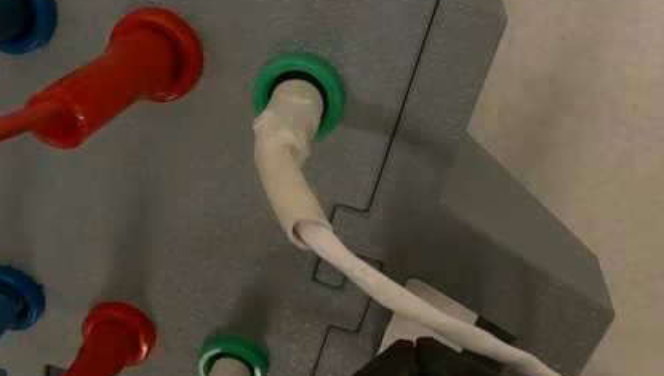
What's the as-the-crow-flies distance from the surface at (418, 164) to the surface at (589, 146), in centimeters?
7.9 centimeters
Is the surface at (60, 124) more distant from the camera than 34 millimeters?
yes
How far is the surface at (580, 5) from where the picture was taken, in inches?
6.1 inches
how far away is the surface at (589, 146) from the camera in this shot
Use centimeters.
16.6 centimeters
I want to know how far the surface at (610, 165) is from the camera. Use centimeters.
16.7 centimeters
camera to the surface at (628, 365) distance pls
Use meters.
0.186 meters
